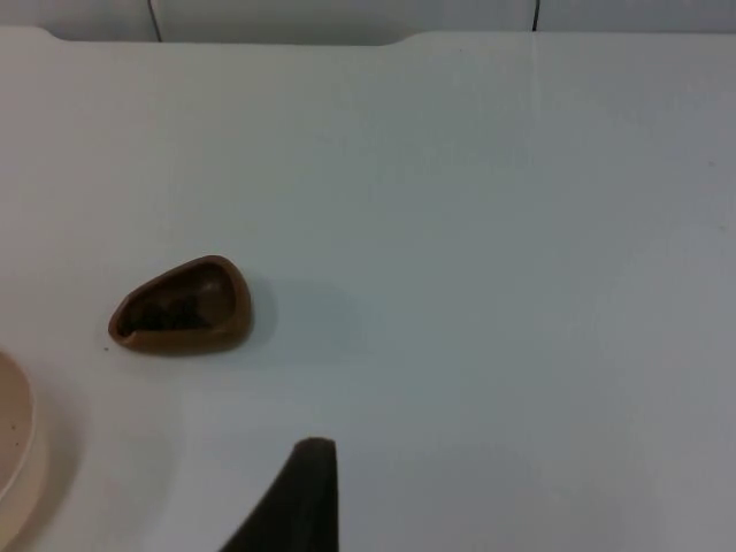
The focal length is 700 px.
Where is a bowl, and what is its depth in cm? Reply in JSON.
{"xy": [192, 309], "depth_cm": 49.5}
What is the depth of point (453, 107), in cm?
64.6
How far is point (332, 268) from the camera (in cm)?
52.3
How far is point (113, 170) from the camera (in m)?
0.61
